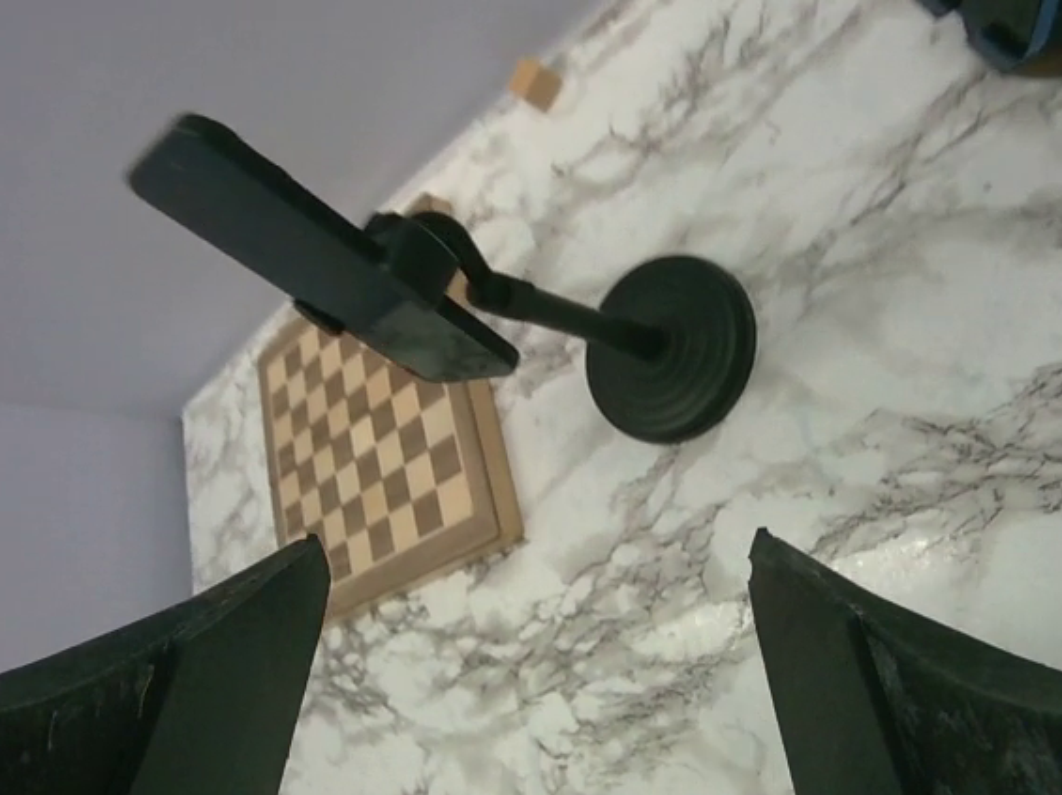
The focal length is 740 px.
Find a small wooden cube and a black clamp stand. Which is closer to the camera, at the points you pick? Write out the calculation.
Small wooden cube: pixel (534, 83), depth ≈ 51.3 cm
Black clamp stand: pixel (671, 329), depth ≈ 42.5 cm
Depths: 42.5 < 51.3
Closer to the camera: black clamp stand
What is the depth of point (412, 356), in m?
0.312
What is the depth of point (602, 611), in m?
0.462
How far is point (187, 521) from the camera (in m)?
0.935
